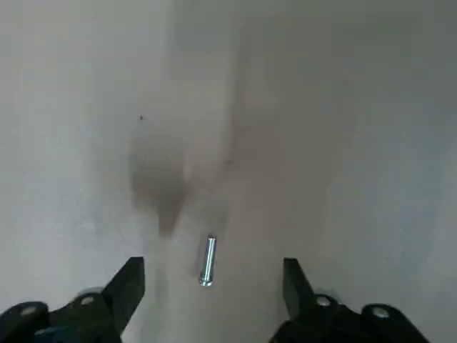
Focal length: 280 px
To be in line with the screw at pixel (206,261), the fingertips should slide 8 millimetres left.
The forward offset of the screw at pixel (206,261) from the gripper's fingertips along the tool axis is 27 millimetres.
